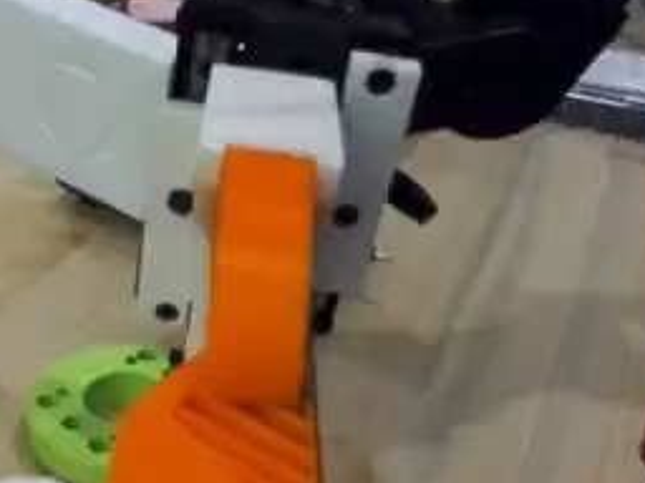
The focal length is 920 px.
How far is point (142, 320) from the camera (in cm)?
50.3
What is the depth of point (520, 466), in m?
0.43
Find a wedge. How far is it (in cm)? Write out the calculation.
Pixel: (243, 446)
Endpoints: (122, 416), (313, 411)
Apparent size = sqrt((313 - 122)**2 + (416 - 411)**2) = 191 px
Real size ~ 3.8 cm
Distance from the camera = focal length * real size / apparent size = 920 * 3.8 / 191 = 18.3 cm
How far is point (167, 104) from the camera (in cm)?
25.1
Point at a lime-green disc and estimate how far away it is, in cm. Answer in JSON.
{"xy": [91, 406], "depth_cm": 42.5}
